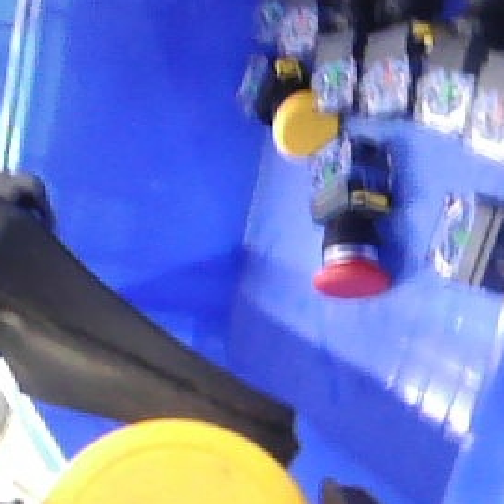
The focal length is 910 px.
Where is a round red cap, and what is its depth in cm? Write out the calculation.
Position in the image: (358, 278)
Edge pixels: (315, 278), (389, 278)
Span in pixels = 389 - 315 = 74 px
Real span: about 3.6 cm
Depth = focal length * real span / span in pixels = 910 * 3.6 / 74 = 44.3 cm
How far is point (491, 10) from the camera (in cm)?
34.8
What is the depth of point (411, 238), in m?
0.429
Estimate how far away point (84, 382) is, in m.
0.195
